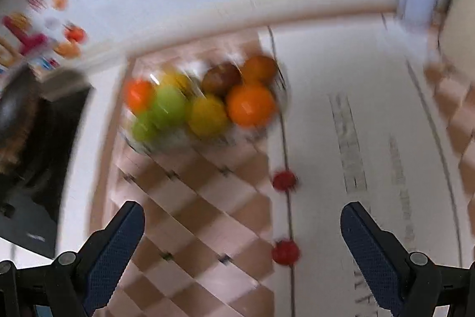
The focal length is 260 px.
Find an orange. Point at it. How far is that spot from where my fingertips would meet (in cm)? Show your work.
Where the fingertips would meet: at (243, 203), depth ≈ 12.9 cm
Orange: at (251, 103), depth ≈ 32.7 cm
Forward = object depth − fingertip depth = 32.7 − 12.9 = 19.8 cm
Right of the fingertips ≈ 1.1 cm
Down from the fingertips ≈ -7.3 cm
Straight-line distance = √(forward² + right² + down²) = √(19.8² + 1.1² + (-7.3)²) = 21.1 cm
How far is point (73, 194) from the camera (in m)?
0.411
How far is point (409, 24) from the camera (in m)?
0.379
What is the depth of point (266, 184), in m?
0.332
